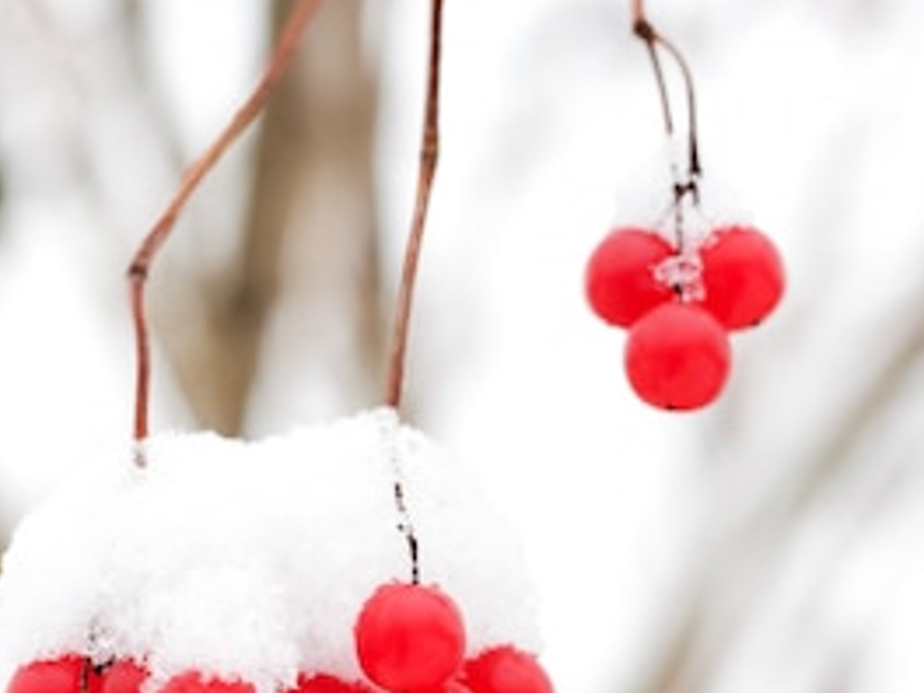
How much distance lies between the snow cap on berries at (257, 551) and point (85, 512), point to point? (Unit: centimetres) -> 1.5
Looking at this photo, what's the depth of the snow-covered berry cluster at (264, 628)? (Unit: centimetres) -> 27.6
Which is more close to camera, point (260, 271) or the snow cap on berries? -> snow cap on berries
Work out how far point (85, 512) is from the camera's viewpoint. (Unit: centimetres) -> 27.4
